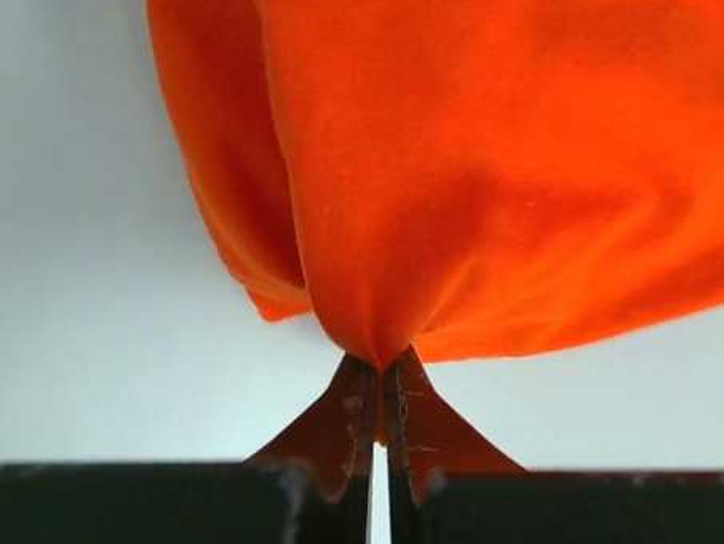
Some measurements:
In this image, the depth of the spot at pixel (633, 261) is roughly one hundred seventy-seven millimetres.
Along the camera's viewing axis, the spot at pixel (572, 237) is one hundred sixty-two millimetres out.
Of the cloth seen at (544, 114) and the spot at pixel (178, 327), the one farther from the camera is the spot at pixel (178, 327).
